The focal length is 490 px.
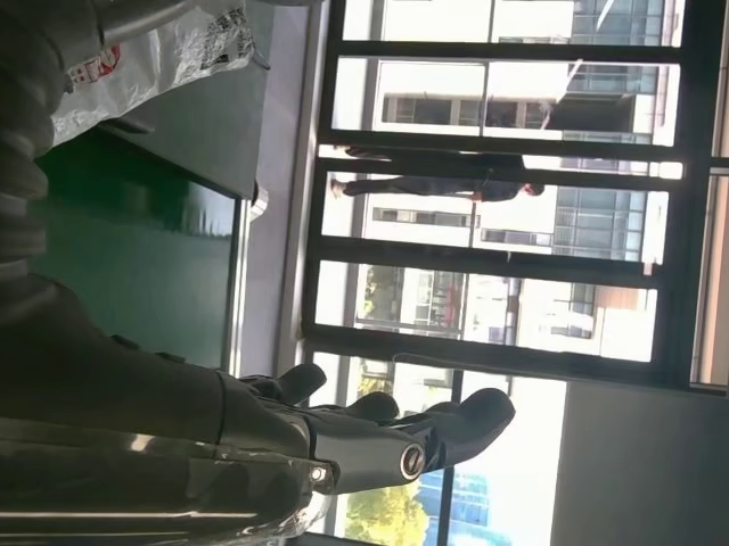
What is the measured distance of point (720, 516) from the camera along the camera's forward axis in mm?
2238

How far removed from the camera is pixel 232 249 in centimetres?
76.9

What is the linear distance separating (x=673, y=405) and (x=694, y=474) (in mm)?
337

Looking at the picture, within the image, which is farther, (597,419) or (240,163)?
(597,419)

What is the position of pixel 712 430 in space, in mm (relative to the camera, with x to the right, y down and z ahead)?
(1686, 765, 2285)

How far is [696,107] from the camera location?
2.491 meters

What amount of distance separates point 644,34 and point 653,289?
1.411 m

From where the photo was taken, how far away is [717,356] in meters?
2.363

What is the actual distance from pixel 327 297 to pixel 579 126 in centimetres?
175.0

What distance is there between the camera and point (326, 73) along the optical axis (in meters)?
2.954

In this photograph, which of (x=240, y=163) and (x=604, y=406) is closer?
(x=240, y=163)

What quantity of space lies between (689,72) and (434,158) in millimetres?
1408

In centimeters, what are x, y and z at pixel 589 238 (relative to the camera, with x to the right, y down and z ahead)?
(122.9, -18.9, 263.0)

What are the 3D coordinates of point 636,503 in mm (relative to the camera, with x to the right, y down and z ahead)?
(1362, 1157, 2374)

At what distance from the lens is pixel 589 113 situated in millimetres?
2717

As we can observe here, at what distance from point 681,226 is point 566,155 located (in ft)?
2.299

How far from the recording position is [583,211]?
8.696 ft

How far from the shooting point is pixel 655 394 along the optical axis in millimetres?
2391

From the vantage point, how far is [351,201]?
3015mm

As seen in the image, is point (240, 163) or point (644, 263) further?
point (644, 263)

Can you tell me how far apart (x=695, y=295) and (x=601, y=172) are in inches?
31.42
